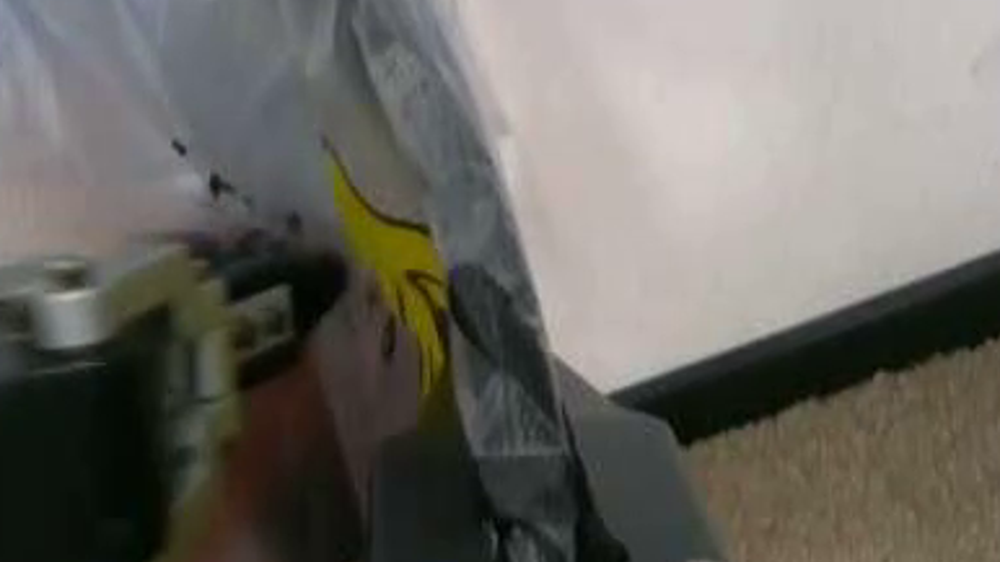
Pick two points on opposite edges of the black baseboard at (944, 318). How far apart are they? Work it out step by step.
Real span ≈ 4.4 cm
Edges: (930, 278), (956, 349)
Apparent span = √((956 − 930)² + (349 − 278)²) = 76 px
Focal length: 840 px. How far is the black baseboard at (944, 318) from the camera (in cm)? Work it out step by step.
Distance = focal length × real span ÷ apparent span = 840 × 4.4 ÷ 76 = 48.6 cm
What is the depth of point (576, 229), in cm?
45.8
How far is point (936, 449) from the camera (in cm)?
48.6
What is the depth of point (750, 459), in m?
0.53
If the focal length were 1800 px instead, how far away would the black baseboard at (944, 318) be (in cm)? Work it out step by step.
Distance = focal length × real span ÷ apparent span = 1800 × 4.4 ÷ 76 = 104.2 cm
